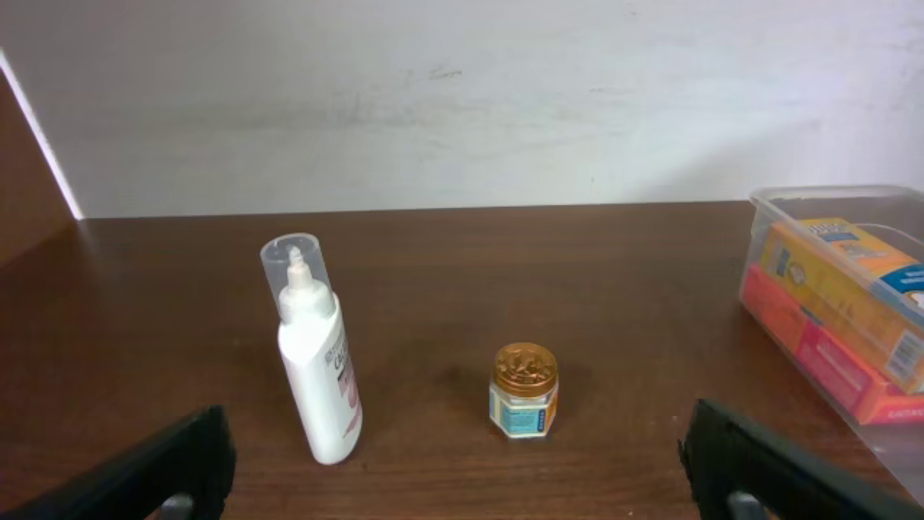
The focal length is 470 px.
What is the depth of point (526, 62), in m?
0.535
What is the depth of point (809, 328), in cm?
33.5
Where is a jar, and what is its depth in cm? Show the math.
Position in the image: (524, 380)
Edge pixels: (524, 343), (524, 436)
Span in the image = 436 − 343 = 93 px
Real span ≈ 5.9 cm
Distance from the camera = focal length × real span ÷ span in the image = 470 × 5.9 ÷ 93 = 29.8 cm
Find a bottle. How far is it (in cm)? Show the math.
Position in the image: (312, 337)
Edge pixels: (282, 355), (346, 341)
Span in the image = √((346 − 282)² + (355 − 341)²) = 66 px
Real span ≈ 3.3 cm
Distance from the camera = focal length × real span ÷ span in the image = 470 × 3.3 ÷ 66 = 23.5 cm
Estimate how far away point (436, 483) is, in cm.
27.6
